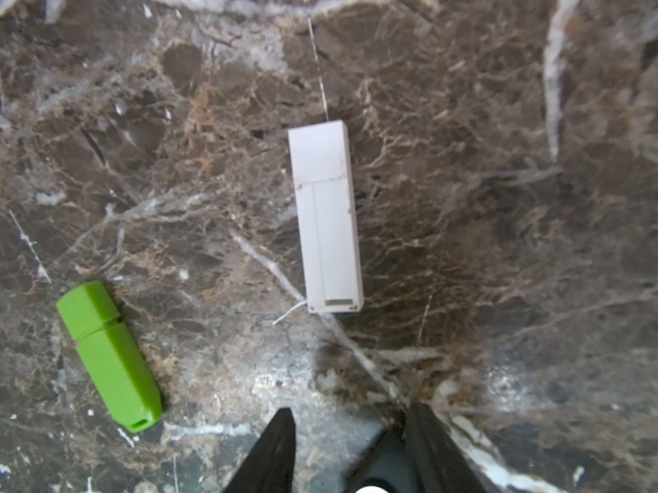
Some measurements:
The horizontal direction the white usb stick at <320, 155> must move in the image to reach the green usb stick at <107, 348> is left.
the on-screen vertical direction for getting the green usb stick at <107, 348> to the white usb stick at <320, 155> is up
